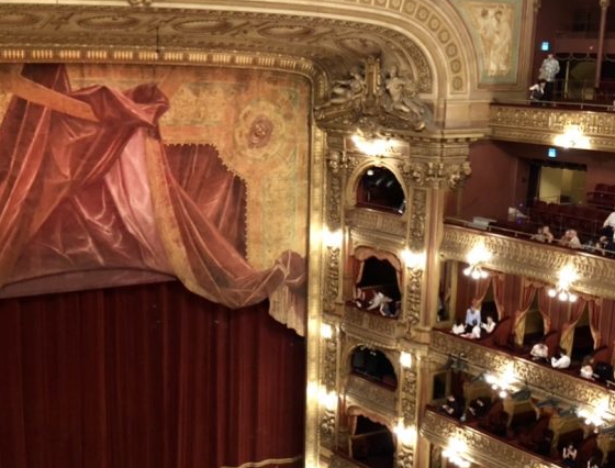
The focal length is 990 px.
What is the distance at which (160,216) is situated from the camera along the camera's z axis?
18707 millimetres

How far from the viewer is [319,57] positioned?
1965 cm

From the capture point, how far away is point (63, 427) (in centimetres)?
1882

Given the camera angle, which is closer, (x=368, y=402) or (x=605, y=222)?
(x=605, y=222)

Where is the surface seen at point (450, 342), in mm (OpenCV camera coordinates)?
(2686, 2028, 18372)

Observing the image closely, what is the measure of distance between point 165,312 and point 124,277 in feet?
4.25

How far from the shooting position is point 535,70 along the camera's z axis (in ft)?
62.1

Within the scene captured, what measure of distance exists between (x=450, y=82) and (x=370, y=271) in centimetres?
530

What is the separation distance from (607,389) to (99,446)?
31.9 feet

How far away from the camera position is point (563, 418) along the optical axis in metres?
18.1

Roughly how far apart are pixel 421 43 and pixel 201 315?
6.95 m

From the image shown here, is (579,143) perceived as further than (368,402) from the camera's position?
No

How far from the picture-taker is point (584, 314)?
17628 millimetres

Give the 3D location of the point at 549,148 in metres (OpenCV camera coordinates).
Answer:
(4.55, -1.59, 18.65)

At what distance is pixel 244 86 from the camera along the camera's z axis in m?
19.5

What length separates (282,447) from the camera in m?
21.3

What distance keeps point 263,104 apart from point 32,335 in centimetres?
631

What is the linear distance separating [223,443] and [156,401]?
1.85 metres

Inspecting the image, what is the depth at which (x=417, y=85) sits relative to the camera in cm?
1789

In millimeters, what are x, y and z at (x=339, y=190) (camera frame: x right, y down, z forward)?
(657, -871, 20068)
